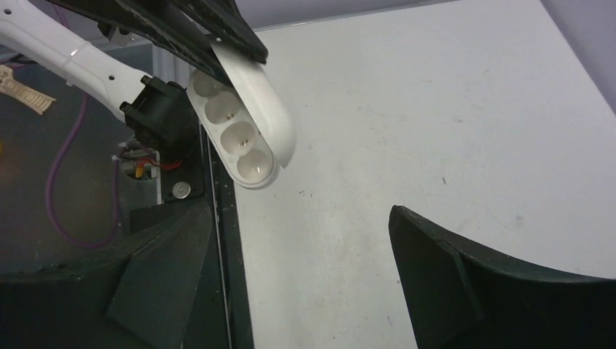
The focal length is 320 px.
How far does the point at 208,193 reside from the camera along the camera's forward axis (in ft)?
1.70

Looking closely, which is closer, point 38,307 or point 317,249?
point 38,307

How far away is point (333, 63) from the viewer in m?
0.62

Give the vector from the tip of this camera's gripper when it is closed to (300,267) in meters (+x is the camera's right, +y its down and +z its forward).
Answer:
(-0.005, 0.122, 0.327)

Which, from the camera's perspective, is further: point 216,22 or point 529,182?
point 529,182

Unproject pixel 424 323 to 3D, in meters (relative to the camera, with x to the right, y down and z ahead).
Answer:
(0.041, 0.051, 0.107)

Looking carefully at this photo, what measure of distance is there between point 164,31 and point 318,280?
0.41 meters

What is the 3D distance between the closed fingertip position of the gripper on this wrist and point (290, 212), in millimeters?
362

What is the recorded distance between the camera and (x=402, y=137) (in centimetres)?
55.8

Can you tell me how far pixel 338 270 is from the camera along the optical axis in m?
0.47

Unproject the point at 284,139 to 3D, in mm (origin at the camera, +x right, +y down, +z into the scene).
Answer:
(-9, -14, 129)

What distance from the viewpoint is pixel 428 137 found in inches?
21.95

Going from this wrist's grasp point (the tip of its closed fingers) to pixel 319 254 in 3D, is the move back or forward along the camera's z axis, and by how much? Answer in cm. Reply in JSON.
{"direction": "forward", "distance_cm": 33.4}

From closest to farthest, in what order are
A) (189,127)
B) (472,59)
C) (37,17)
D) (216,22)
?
(216,22) → (37,17) → (189,127) → (472,59)

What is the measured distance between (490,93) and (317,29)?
365mm

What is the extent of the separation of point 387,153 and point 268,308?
0.32m

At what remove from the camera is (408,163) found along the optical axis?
539mm

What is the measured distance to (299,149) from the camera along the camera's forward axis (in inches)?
21.70

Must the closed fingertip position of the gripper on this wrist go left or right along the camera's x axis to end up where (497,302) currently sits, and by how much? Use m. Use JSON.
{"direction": "right", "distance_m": 0.044}

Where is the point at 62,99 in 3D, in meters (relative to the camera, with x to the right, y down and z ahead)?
(-0.463, -0.141, 0.594)

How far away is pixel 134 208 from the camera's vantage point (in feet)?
1.68

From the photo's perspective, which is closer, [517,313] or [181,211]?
[517,313]

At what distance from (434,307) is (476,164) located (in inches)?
20.02

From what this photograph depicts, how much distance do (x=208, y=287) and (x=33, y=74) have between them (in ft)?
1.83

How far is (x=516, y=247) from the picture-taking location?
48.3cm

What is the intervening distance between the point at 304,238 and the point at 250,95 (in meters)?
0.39

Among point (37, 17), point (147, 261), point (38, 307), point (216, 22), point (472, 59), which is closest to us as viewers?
point (38, 307)
